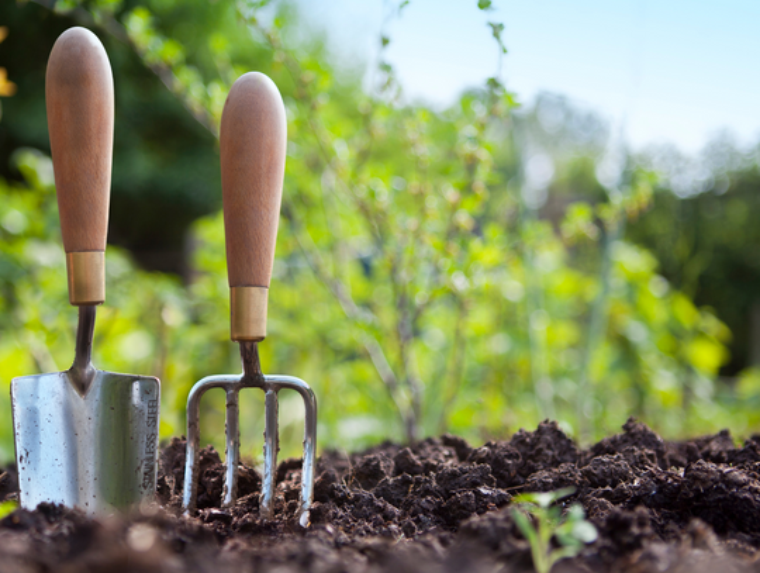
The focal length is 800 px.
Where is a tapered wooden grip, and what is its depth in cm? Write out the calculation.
Position in the image: (82, 135)
Opposite edges: (76, 28), (85, 251)
Apparent size = √((85 − 76)² + (251 − 28)²) = 223 px
Physical size ≈ 12.2 cm
Distance = focal length × physical size / apparent size = 800 × 12.2 / 223 = 43.8 cm
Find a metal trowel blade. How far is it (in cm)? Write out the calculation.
Position in the image: (86, 441)
Opposite edges: (14, 434), (156, 446)
Apparent size = √((156 − 14)² + (446 − 434)²) = 143 px
Physical size ≈ 8.0 cm
Distance = focal length × physical size / apparent size = 800 × 8.0 / 143 = 44.8 cm
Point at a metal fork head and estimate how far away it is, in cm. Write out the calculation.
Position in the image: (235, 437)
Opposite edges: (241, 344), (263, 518)
Apparent size = √((263 − 241)² + (518 − 344)²) = 175 px
Physical size ≈ 9.9 cm
Distance = focal length × physical size / apparent size = 800 × 9.9 / 175 = 45.3 cm
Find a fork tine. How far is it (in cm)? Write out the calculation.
Position in the image: (307, 439)
Opposite edges: (296, 378), (307, 525)
Apparent size = √((307 − 296)² + (525 − 378)²) = 147 px
Physical size ≈ 8.2 cm
Distance = focal length × physical size / apparent size = 800 × 8.2 / 147 = 44.6 cm
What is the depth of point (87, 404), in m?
0.45
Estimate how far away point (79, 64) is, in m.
0.43
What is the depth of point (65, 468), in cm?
43.8
